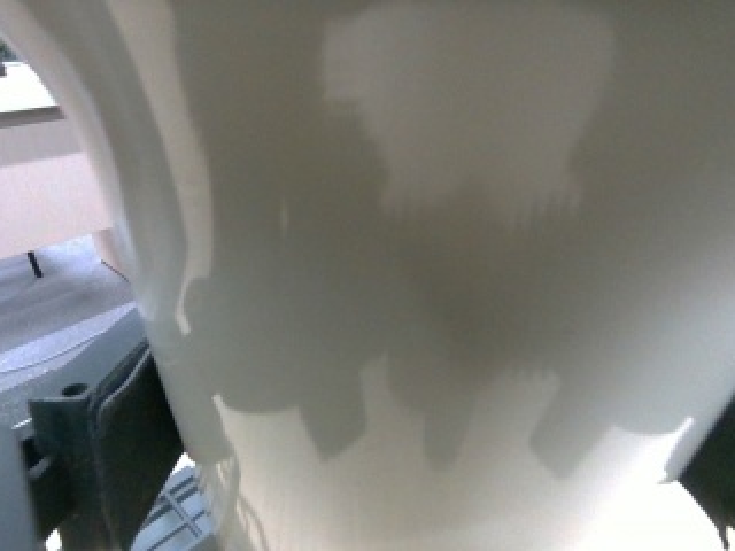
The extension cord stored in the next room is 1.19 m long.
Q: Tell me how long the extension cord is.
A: 1.19 m
Q: Work out how far the spot at 60,235 is from the camera's viewpoint. Use a full sentence.
A: From the viewpoint of this photo, the spot at 60,235 is 1418mm away.
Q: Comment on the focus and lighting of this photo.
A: The photo is soft and slightly blurry, with shadows across the middle and a bright patch near the bottom right.
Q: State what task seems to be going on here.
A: The gripper seems to be grasping or closing in on a pale, smooth object right in front of the camera.
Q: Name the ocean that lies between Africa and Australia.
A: The Indian Ocean lies between Africa and Australia.
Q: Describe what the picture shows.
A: A glossy, pale, curved surface fills most of the view, with dark gripper parts at the lower edges and a bit of grey floor and a pale piece of furniture at the left.
